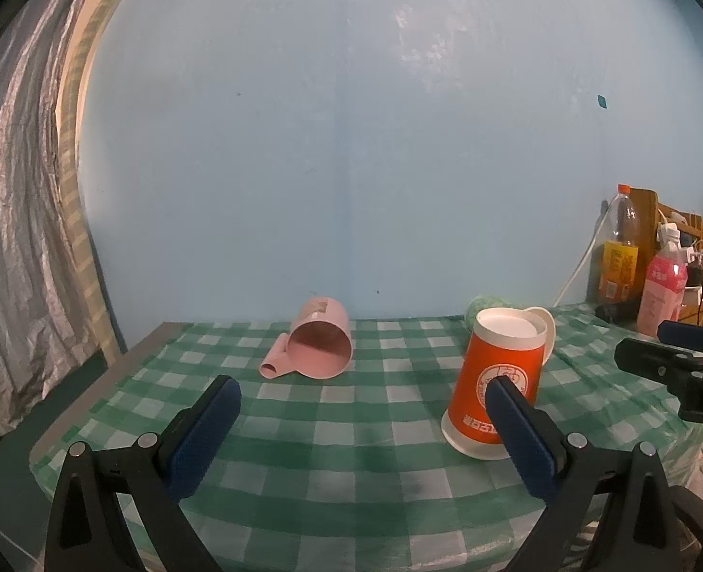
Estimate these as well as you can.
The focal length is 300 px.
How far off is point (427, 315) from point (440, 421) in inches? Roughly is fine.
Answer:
10 inches
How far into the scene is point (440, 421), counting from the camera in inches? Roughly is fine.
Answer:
10 inches
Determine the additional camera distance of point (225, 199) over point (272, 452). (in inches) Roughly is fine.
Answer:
9 inches
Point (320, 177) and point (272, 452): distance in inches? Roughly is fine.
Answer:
15 inches
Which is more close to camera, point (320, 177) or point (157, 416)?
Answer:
point (157, 416)
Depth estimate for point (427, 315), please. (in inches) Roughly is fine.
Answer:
20 inches
